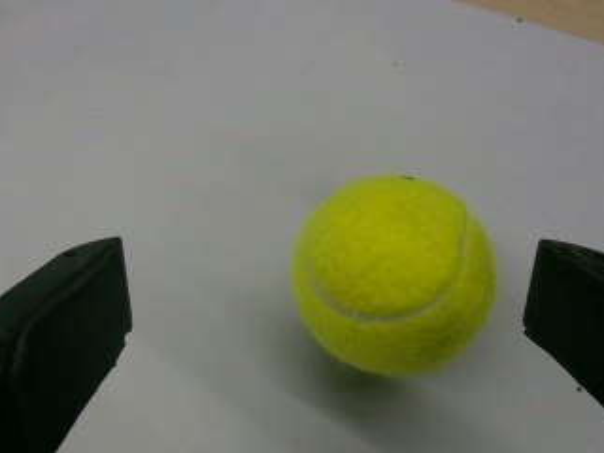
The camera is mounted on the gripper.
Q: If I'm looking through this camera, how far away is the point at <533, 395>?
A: 153 millimetres
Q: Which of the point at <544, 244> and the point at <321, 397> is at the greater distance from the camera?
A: the point at <321, 397>
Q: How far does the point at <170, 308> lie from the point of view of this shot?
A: 172 millimetres
